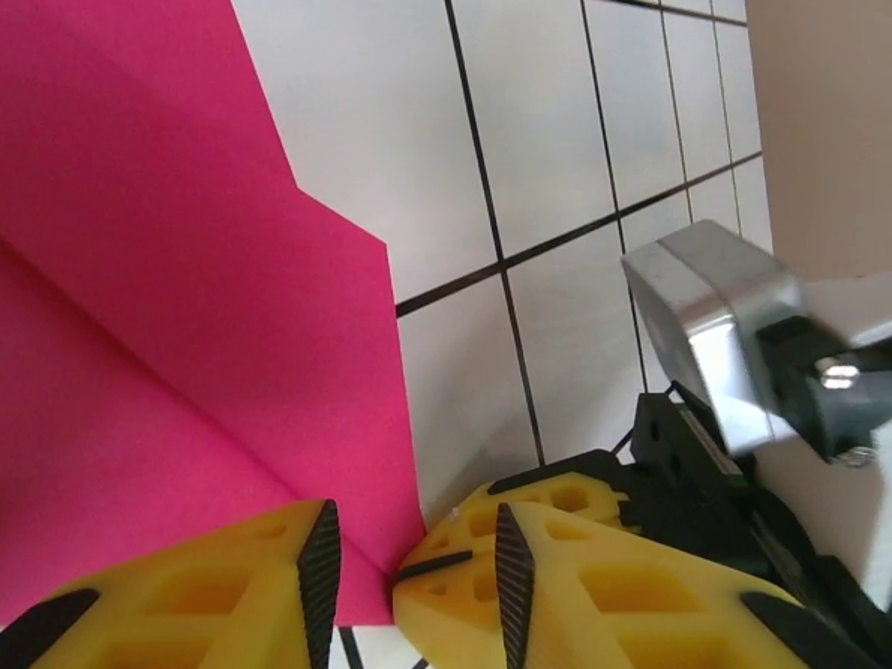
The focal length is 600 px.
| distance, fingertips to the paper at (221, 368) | 58 mm |
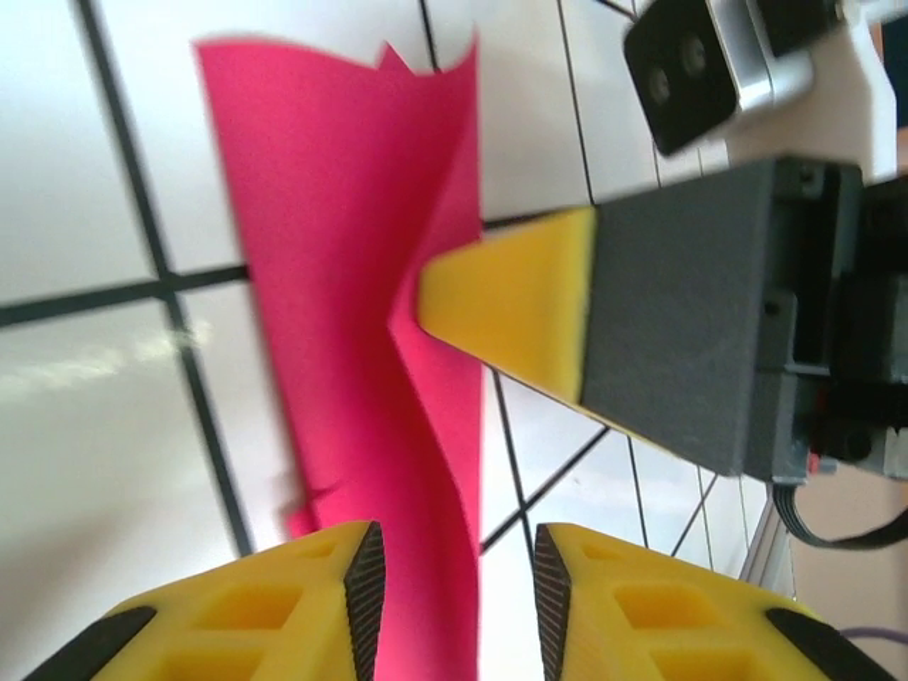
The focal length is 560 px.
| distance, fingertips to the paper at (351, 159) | 97 mm |
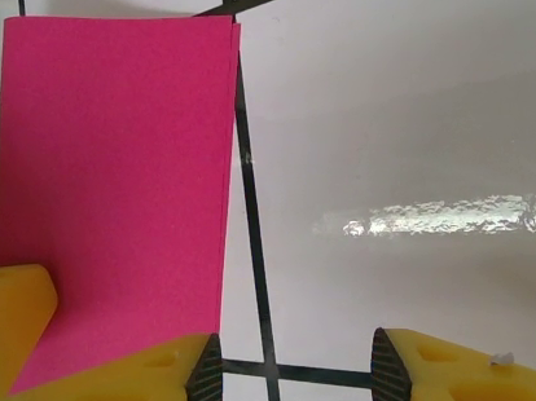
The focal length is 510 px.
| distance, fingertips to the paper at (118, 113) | 99 mm |
